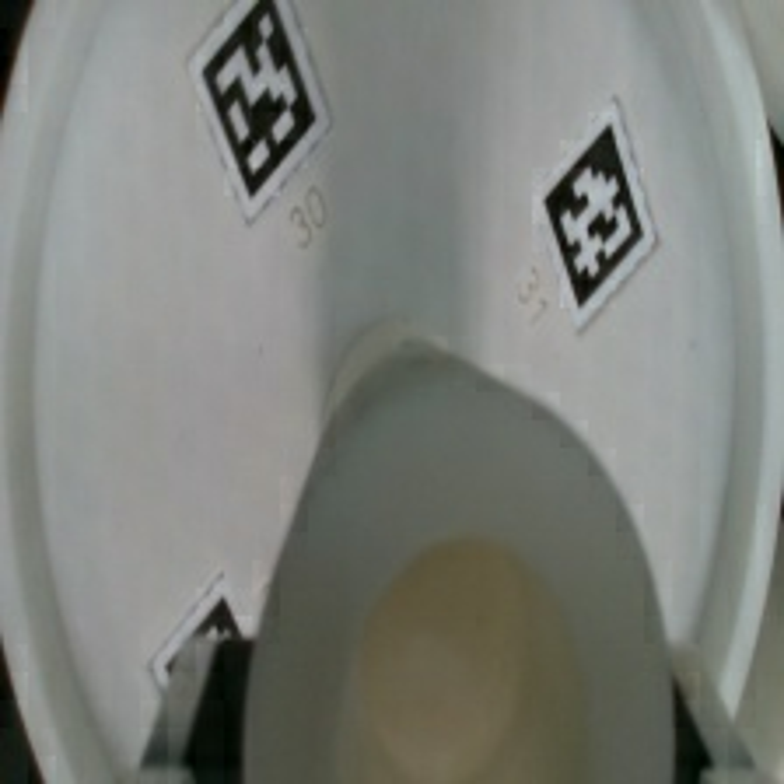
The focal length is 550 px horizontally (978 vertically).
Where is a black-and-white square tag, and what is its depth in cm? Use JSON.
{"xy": [264, 103], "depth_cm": 13.6}
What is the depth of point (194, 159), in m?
0.14
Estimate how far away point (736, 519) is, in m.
0.15
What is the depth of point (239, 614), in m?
0.15
